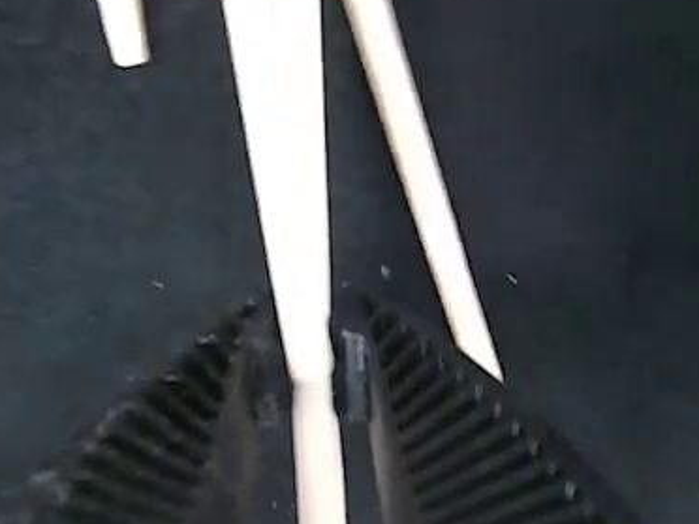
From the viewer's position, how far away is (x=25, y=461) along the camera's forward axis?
166 mm

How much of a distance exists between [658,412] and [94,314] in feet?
0.367

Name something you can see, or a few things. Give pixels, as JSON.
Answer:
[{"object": "chopsticks", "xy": [273, 44]}]

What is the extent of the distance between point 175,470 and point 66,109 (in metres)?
0.065

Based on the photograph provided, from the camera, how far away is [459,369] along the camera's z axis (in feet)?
0.370

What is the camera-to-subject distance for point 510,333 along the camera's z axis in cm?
16.2

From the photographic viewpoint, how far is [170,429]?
0.338 ft

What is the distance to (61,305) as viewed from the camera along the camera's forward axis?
0.493ft

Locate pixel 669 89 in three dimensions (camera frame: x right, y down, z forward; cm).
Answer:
(5.4, -2.9, 14.2)

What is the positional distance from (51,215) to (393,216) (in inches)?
2.25

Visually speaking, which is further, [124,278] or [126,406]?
[124,278]

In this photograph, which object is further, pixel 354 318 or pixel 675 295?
pixel 675 295

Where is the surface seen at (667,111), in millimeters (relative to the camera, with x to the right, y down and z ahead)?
(55, -26, 144)

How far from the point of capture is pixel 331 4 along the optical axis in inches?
5.13

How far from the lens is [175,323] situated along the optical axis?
15.4cm

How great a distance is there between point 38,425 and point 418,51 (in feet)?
0.318

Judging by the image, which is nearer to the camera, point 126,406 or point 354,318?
point 126,406

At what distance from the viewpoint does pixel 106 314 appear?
0.152 m
